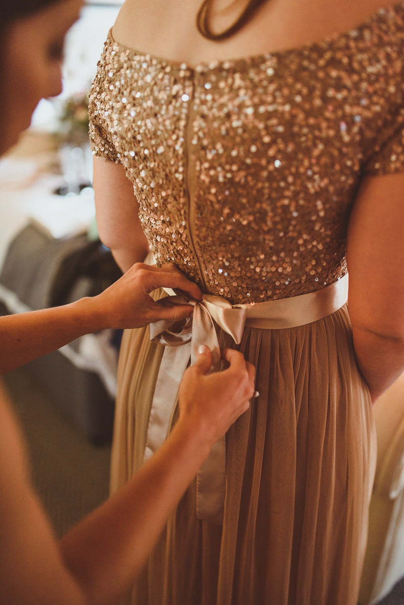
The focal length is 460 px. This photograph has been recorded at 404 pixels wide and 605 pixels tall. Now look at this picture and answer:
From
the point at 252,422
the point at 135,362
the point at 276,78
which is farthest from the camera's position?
the point at 135,362

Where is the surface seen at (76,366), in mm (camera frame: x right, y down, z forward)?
(-530, 271, 1936)

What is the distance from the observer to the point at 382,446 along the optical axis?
3.69 feet

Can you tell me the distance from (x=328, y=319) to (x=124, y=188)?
17.1 inches

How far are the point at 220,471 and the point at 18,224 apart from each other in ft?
6.34

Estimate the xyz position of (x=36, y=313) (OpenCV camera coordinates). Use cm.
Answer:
(-28, 2, 79)

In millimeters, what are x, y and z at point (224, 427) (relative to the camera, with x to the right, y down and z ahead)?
(31, 171, 627)

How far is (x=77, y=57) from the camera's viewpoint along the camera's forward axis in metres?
3.41

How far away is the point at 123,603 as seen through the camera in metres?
1.04

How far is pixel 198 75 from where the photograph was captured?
0.56 metres

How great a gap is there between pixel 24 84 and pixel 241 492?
2.35 ft

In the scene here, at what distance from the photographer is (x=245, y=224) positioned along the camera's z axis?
62cm

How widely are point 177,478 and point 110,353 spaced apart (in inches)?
53.8

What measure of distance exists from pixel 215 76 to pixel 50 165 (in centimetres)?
284

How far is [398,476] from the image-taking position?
3.71ft

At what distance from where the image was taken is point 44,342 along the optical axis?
778 millimetres

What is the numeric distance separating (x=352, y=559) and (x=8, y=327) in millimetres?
763

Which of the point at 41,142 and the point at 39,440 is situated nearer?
the point at 39,440

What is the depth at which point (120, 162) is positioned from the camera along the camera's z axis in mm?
798

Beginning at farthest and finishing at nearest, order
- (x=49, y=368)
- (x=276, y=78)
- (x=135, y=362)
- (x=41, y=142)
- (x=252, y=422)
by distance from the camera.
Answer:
(x=41, y=142) → (x=49, y=368) → (x=135, y=362) → (x=252, y=422) → (x=276, y=78)

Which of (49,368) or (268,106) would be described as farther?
(49,368)

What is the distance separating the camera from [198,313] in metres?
0.75

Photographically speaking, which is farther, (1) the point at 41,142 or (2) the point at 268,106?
(1) the point at 41,142
